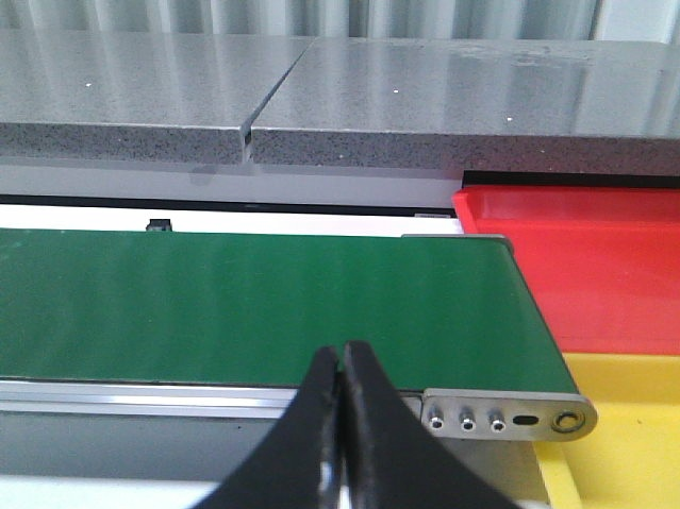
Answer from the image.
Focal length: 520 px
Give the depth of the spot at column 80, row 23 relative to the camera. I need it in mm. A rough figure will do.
It's roughly 1091 mm from the lens.
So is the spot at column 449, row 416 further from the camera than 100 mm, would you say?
yes
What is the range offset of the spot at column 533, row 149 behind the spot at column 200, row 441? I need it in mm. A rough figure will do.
Just about 231 mm.
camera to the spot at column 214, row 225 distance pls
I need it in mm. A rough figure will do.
Somewhere near 539 mm.
